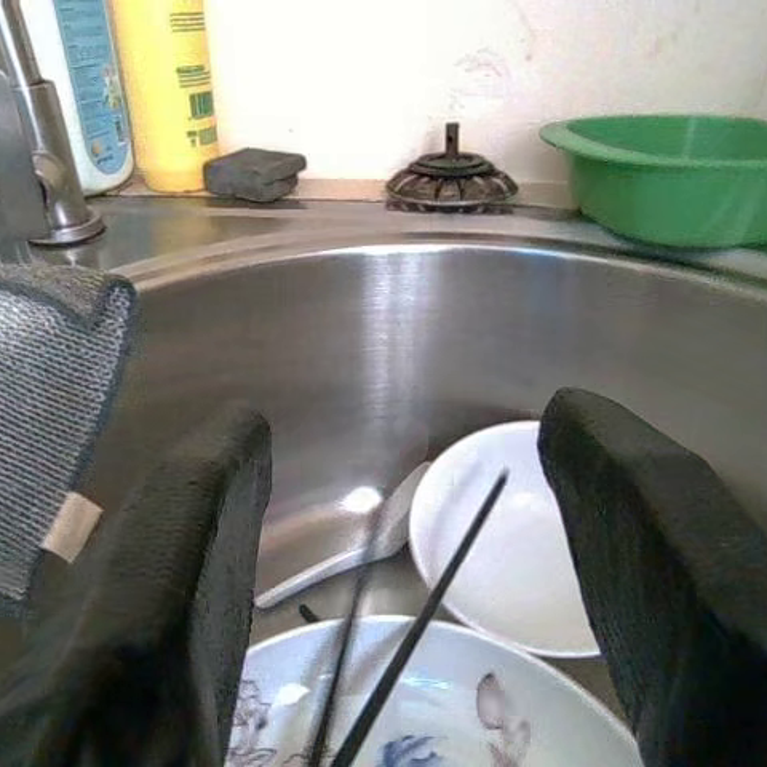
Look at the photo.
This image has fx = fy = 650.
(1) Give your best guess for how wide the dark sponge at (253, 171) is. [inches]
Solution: The width across the dark sponge at (253, 171) works out to 2.2 in.
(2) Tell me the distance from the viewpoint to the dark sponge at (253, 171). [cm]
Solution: Relative to the camera, the dark sponge at (253, 171) sits at a depth of 37.9 cm.
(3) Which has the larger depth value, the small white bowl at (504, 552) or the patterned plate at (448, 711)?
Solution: Between the patterned plate at (448, 711) and the small white bowl at (504, 552), the one that lies farther from the camera is the small white bowl.
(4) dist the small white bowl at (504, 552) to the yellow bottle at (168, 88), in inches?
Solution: As the crow flies, the small white bowl at (504, 552) to the yellow bottle at (168, 88) is 12.1 in.
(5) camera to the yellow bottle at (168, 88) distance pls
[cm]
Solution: From the viewpoint of this photo, the yellow bottle at (168, 88) is 35.9 cm away.
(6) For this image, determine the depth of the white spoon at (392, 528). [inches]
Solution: From where the picture was taken, the white spoon at (392, 528) is about 14.8 in away.
